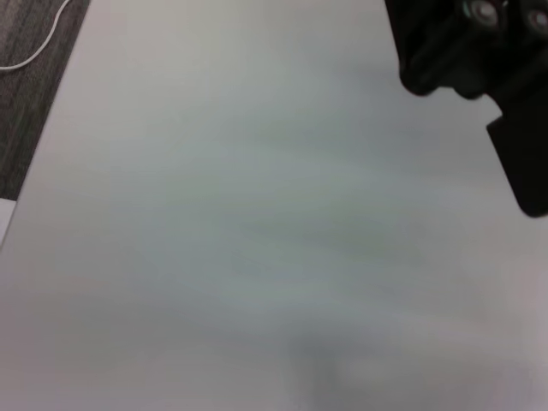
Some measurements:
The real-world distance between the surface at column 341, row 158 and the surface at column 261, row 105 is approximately 43 millimetres.
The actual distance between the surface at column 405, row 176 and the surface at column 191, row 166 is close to 92 millimetres.
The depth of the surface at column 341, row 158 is 226 millimetres.
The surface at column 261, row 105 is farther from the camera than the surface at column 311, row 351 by 34 millimetres.
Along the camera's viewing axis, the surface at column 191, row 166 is 220 millimetres out.
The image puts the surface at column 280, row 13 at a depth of 249 millimetres.
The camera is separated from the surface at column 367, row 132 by 232 millimetres.
